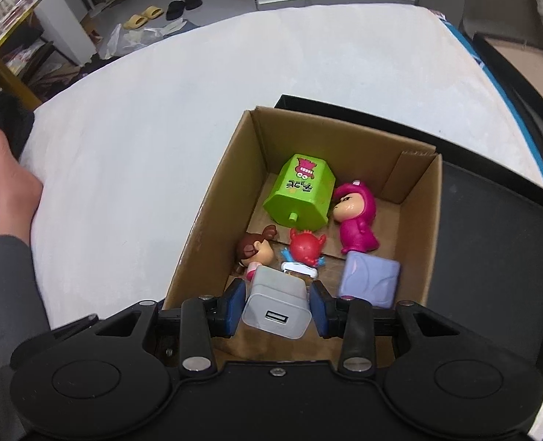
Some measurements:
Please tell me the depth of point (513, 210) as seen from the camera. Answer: 22.8cm
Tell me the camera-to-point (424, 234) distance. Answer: 16.3cm
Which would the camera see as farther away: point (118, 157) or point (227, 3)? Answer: point (227, 3)
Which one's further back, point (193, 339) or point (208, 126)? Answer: point (208, 126)
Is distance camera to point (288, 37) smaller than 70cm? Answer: yep
